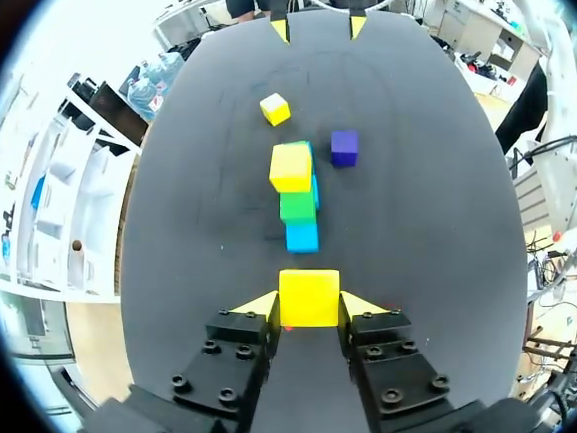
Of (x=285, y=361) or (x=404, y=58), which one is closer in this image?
(x=285, y=361)

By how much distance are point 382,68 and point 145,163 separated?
48.7cm

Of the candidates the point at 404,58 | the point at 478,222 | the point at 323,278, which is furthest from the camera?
the point at 404,58

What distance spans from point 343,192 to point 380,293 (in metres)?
0.126

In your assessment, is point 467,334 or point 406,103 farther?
point 406,103

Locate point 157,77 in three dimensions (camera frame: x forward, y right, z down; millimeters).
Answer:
(1334, -1242, -1249)

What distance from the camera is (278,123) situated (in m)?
0.289

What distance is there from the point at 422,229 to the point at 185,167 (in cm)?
35.2

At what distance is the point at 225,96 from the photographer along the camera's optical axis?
33.7 cm

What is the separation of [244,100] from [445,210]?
14.00 inches

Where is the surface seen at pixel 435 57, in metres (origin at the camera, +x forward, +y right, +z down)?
(0.282, 0.319, -0.363)

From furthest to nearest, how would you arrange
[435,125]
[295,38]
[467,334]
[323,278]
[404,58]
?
[295,38] → [404,58] → [435,125] → [467,334] → [323,278]

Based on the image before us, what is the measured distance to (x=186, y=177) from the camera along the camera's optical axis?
0.300m

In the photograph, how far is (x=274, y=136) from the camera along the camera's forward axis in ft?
0.939

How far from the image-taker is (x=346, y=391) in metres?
0.178

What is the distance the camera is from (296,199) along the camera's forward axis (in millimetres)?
190

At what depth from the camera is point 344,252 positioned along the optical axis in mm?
226

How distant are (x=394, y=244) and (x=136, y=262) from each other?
38.5cm

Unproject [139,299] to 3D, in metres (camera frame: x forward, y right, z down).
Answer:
(0.262, -0.248, 0.134)

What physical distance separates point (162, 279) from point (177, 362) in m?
0.129

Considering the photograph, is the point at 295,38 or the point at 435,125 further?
the point at 295,38

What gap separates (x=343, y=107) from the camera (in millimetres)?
279

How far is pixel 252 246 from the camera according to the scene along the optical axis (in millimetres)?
249
